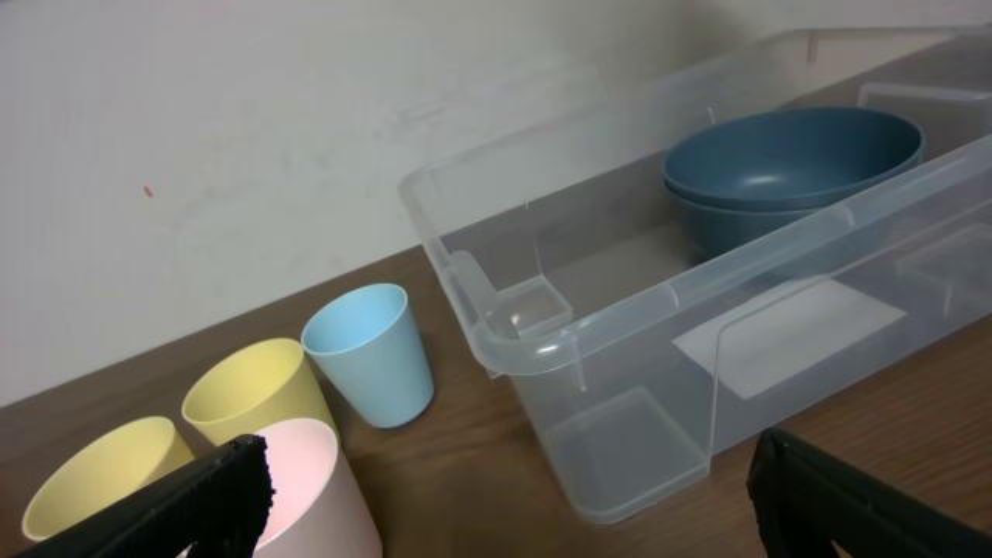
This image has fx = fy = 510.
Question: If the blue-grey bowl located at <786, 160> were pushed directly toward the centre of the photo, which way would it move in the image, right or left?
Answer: Left

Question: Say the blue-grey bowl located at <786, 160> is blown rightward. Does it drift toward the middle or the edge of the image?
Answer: The edge

